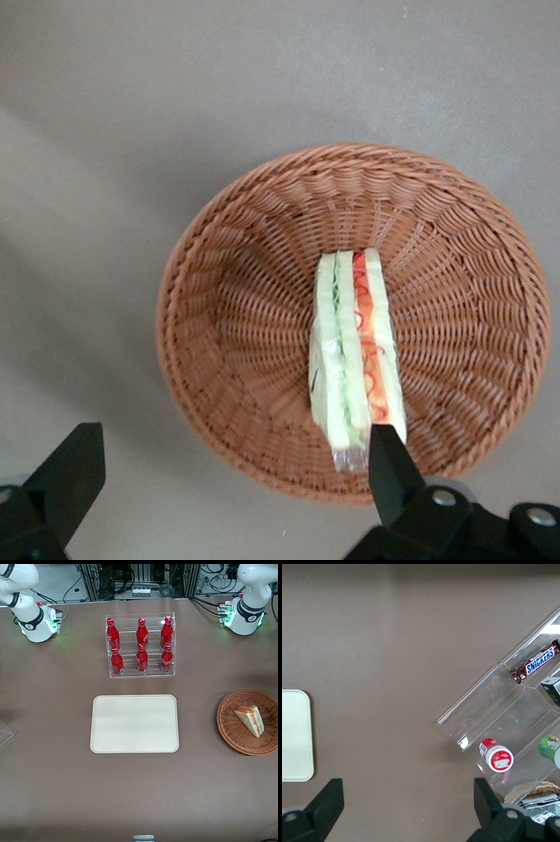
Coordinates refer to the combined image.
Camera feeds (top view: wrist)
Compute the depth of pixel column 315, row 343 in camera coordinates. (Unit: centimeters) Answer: 33.4 cm
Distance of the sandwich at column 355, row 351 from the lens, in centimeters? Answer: 30.7 cm
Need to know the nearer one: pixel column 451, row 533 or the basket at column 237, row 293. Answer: Pixel column 451, row 533
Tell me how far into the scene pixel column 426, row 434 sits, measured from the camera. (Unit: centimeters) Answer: 38.9 cm
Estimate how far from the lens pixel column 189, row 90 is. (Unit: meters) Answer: 0.357 m
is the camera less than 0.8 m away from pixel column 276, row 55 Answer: Yep
